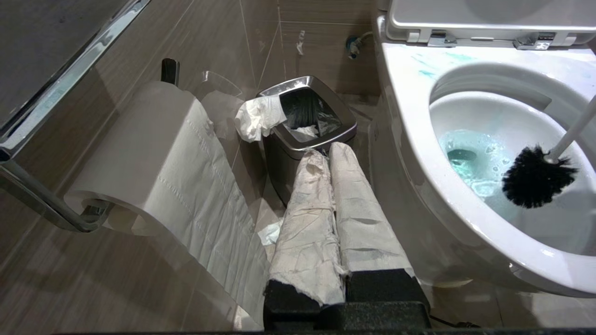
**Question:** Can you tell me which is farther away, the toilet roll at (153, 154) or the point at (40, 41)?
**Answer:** the toilet roll at (153, 154)

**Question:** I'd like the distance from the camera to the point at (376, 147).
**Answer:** 90.9 centimeters

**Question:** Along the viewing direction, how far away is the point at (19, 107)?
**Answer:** 14.8 centimeters

